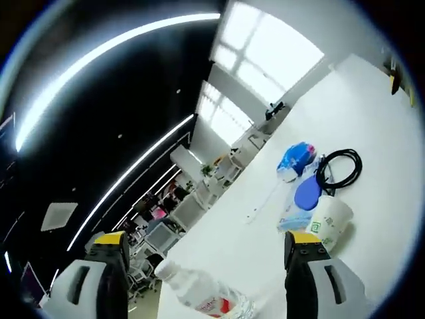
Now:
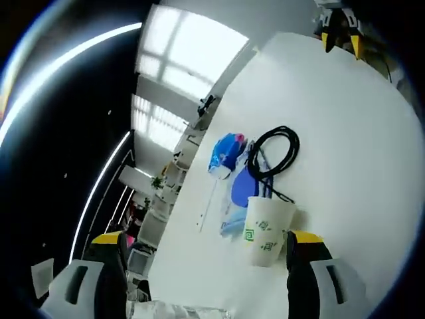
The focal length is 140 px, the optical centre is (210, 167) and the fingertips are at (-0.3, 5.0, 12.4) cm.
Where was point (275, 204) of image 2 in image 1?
[342, 205]
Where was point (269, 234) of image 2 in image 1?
[331, 231]
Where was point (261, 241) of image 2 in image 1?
[324, 235]
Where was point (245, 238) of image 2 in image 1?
[310, 229]
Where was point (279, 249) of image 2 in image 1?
[332, 246]
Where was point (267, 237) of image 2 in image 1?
[329, 233]
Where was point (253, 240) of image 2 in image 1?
[317, 232]
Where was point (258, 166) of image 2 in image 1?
[324, 178]
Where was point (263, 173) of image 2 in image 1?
[328, 184]
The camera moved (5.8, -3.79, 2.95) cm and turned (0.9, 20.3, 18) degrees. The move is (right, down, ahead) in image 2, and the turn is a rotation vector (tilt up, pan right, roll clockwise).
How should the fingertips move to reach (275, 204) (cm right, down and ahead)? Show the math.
Same point in image 1: (342, 205)
Lens distortion: too large to triangulate
Estimated depth ~ 14.5 cm
Right of the camera ~ 7.4 cm
Down from the camera ~ 4.1 cm
Offset = (right, down, depth) - fingertips = (7.4, 4.1, 14.5) - (-0.3, 5.0, 12.4) = (7.7, -0.9, 2.1) cm
Between the fingers? no
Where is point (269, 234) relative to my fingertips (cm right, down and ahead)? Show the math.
Same point in image 1: (331, 231)
Lens distortion: too large to triangulate
Estimated depth ~ 13.9 cm
Right of the camera ~ 6.9 cm
Down from the camera ~ 7.8 cm
Offset = (right, down, depth) - fingertips = (6.9, 7.8, 13.9) - (-0.3, 5.0, 12.4) = (7.2, 2.8, 1.5) cm
Between the fingers? no
